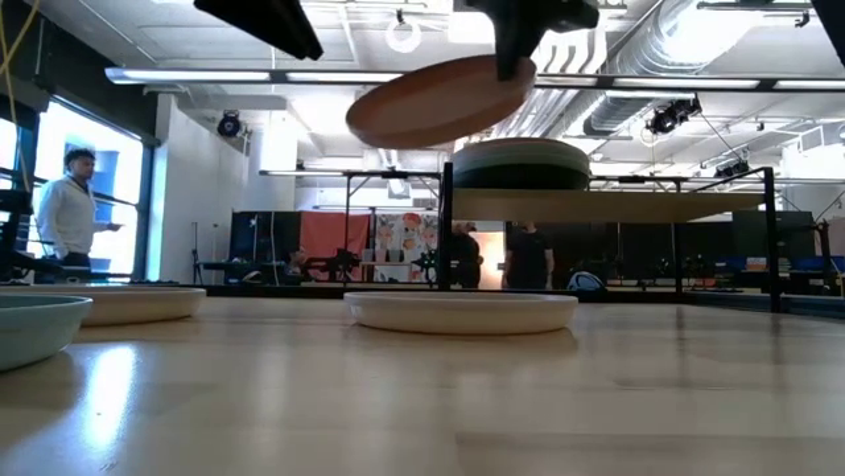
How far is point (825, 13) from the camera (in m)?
0.403
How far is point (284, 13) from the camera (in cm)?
32.1
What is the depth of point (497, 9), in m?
0.438
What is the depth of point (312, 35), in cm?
35.6
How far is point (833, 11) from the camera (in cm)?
39.5
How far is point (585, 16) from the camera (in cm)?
45.1
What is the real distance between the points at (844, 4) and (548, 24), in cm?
25.5
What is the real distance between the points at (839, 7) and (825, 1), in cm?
1.4
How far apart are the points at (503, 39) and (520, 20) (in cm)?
2.7
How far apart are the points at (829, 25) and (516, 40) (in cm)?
28.9
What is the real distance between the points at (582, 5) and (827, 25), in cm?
22.3
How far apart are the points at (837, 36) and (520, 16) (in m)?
0.293
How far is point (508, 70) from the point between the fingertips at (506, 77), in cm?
1.0
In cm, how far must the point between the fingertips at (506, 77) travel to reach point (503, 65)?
1.2
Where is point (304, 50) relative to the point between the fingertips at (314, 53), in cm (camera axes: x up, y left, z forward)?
-0.5, 0.4, -1.5
